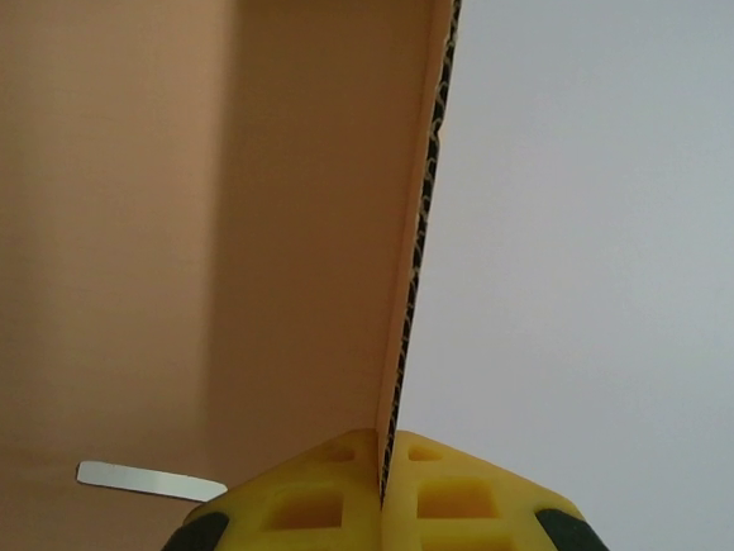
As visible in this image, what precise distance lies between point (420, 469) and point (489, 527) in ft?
0.051

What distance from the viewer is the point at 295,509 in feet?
0.234

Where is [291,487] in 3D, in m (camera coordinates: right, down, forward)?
(-0.011, 0.030, 0.071)

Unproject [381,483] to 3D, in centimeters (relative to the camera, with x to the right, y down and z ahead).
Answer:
(0.2, 3.0, 7.1)

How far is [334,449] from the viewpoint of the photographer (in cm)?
8.3

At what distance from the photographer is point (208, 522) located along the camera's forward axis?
6.3 cm

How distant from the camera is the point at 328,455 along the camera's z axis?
0.081 metres

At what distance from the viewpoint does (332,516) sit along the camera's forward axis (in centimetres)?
7.1

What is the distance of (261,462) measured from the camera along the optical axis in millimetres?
129

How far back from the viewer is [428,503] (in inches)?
2.82

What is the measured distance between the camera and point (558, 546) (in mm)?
56

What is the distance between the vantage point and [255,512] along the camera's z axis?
65mm

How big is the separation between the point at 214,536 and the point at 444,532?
2.8 cm

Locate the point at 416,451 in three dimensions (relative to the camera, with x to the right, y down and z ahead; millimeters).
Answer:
(8, 29, 81)
